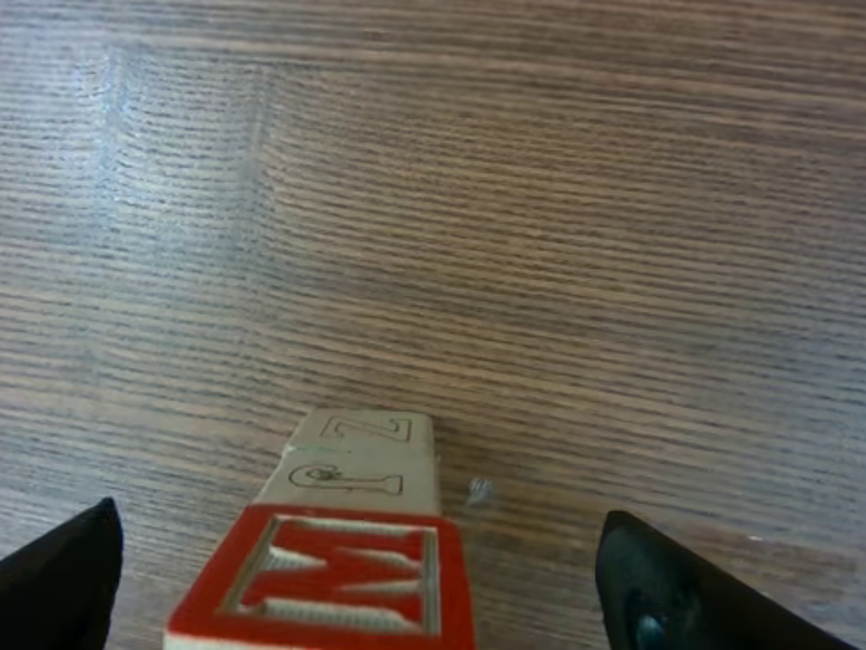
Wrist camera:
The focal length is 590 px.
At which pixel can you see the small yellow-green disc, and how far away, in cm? can't see any small yellow-green disc
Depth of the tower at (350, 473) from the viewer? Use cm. 10.1
